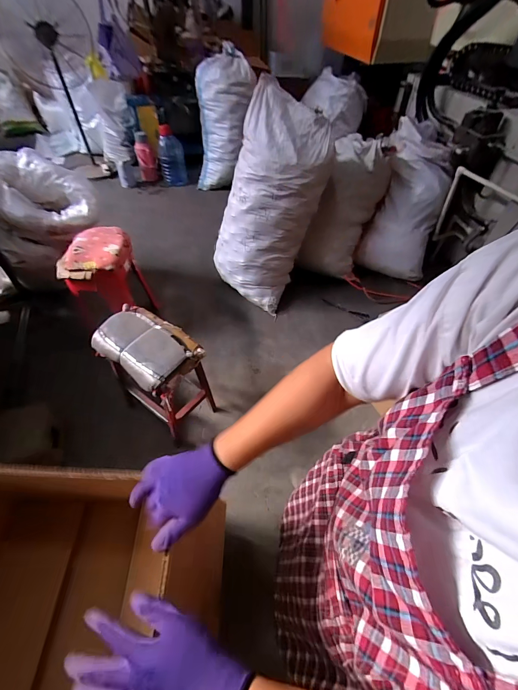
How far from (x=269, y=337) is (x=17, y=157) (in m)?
1.852

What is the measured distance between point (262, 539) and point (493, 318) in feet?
4.171

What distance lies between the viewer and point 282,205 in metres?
1.618

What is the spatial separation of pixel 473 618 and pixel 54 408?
1565 millimetres

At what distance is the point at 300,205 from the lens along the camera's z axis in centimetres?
164.6

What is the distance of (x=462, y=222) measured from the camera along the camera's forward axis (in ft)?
6.515

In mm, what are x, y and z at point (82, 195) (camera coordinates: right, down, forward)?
(-1056, -894, 1916)

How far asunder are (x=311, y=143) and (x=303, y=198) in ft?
0.770

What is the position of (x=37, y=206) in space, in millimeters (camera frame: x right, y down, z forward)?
(-1244, -777, 1795)

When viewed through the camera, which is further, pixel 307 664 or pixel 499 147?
pixel 499 147

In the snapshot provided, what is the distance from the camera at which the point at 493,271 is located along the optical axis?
0.236m

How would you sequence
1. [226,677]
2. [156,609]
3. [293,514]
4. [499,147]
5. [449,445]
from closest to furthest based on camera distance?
[449,445] → [226,677] → [156,609] → [293,514] → [499,147]

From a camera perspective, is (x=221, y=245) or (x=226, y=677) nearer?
(x=226, y=677)

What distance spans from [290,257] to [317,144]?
0.574 meters

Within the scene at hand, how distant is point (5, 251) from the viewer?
1.750 metres

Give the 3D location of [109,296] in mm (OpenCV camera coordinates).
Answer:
(-772, -251, 1654)

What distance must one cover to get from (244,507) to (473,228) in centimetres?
202.5

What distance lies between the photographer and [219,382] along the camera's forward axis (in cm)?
162.5

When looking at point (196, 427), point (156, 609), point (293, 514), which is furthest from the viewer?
point (196, 427)

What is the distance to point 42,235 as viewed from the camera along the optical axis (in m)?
1.841

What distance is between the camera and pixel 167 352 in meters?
1.117

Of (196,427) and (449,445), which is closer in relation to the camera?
(449,445)

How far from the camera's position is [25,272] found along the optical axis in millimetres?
1882
